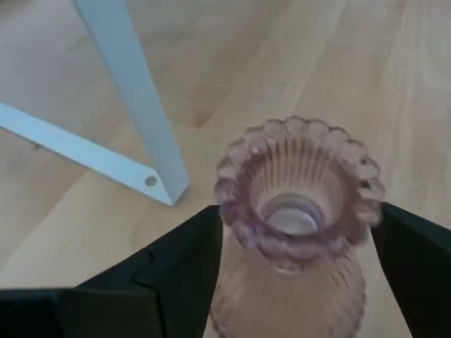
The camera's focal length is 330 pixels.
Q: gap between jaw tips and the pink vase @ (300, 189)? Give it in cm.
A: 1.2 centimeters
